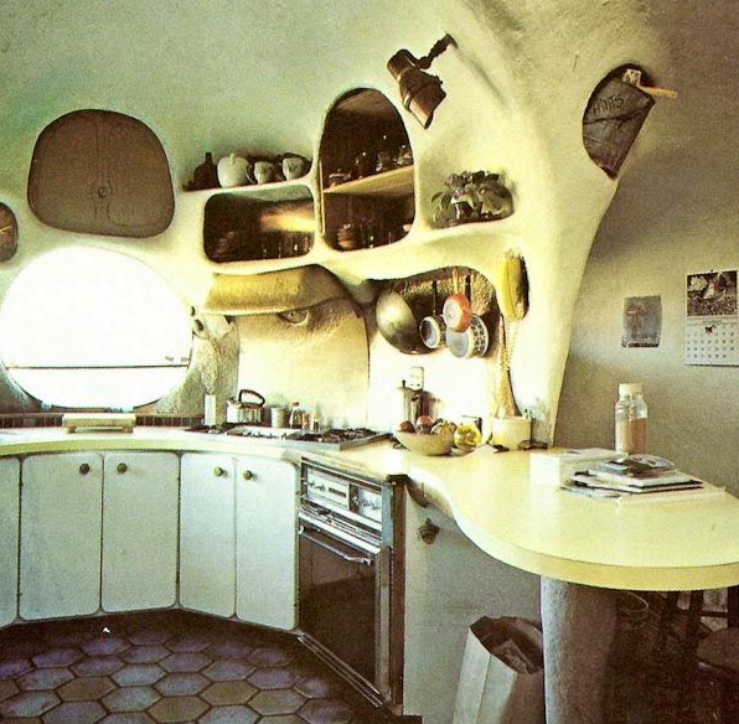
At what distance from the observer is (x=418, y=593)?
103 inches

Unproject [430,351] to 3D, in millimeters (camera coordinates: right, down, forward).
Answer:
(297, -51, 3502)

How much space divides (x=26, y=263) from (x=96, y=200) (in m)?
0.51

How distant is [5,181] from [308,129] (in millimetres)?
1654

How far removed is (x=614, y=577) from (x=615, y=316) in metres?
1.63

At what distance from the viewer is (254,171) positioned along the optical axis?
3829mm

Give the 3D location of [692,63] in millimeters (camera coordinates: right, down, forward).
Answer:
(1057, -975, 2369)

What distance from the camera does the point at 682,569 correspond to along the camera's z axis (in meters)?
1.32

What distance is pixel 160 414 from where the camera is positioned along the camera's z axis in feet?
13.8

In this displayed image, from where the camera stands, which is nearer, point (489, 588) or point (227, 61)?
point (489, 588)

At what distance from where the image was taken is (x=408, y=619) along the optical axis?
8.70 feet

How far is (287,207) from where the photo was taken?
405cm

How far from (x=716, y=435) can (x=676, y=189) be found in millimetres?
876

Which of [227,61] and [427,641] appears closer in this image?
[427,641]

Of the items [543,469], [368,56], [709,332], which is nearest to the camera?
[543,469]

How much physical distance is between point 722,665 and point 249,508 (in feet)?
7.14

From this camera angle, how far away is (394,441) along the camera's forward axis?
345 cm

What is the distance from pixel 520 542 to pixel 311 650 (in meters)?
1.99

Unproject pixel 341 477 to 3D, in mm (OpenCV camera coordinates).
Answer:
(-113, 469, 2929)

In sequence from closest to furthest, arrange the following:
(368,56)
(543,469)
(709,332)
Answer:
(543,469), (709,332), (368,56)

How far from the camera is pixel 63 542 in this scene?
3.52 m

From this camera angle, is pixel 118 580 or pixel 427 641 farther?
pixel 118 580

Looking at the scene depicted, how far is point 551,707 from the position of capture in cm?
162
